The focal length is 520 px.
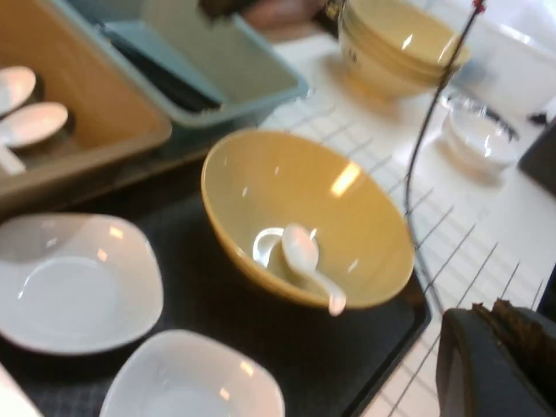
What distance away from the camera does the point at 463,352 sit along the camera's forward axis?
0.096 meters

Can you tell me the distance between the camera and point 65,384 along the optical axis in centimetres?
38.5

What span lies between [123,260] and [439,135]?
0.669m

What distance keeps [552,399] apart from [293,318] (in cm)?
42.7

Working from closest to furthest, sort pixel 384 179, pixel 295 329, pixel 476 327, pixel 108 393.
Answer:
1. pixel 476 327
2. pixel 108 393
3. pixel 295 329
4. pixel 384 179

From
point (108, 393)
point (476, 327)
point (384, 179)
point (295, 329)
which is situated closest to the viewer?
point (476, 327)

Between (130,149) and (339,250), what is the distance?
0.825ft

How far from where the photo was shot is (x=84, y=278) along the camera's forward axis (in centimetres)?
43.7

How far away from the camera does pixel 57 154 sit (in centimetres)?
51.8

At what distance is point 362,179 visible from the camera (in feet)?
1.926

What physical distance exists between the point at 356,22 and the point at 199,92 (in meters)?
0.324

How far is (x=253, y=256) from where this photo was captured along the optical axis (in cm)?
54.3

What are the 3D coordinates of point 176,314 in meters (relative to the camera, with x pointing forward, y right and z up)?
(0.461, -0.089, -0.093)

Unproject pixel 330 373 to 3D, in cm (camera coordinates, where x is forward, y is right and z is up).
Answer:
(47.9, 4.9, -15.2)

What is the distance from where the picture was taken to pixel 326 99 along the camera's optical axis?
0.871 m

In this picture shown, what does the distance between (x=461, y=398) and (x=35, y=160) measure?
0.489m

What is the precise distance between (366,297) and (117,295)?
0.219m

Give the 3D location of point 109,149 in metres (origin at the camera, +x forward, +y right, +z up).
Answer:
(0.436, -0.138, 0.049)

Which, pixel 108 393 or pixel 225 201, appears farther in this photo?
pixel 225 201

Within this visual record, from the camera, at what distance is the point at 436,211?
761 millimetres

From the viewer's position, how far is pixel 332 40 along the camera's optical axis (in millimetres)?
1049

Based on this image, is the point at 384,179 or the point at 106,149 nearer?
the point at 106,149
